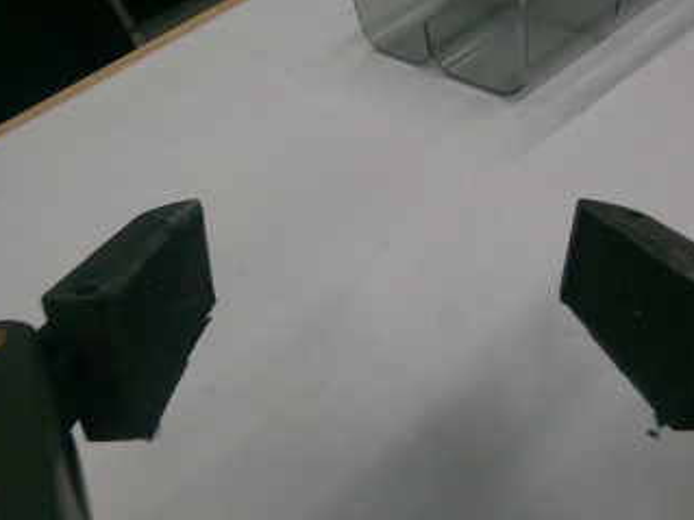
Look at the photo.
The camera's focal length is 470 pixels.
Input: What's the range from the camera to the surface at [59, 46]? Answer in cm.
Output: The camera is 138.5 cm from the surface at [59, 46].
Input: Camera distance of the surface at [642, 172]? Answer in cm.
Output: The depth is 15.9 cm.
Input: the surface at [183, 170] further than 11 cm from cam
Output: Yes.
Input: What's nearer the camera in this picture, the surface at [538, 405] or the surface at [216, 151]?
Output: The surface at [538, 405] is nearer the lens.
Input: What is the distance between the camera and the surface at [645, 410]? Answer in cm.
Output: Its depth is about 11.2 cm.
Input: what's the real distance the surface at [642, 172] to the surface at [183, 170]
Answer in cm.
Output: About 20.7 cm, straight-line.
Input: the camera and the surface at [464, 177] less than 9 cm apart?
Output: No.
Input: Distance of the surface at [464, 177] relative to the surface at [645, 410]? Answer in cm.
Output: Around 10.3 cm, point to point.
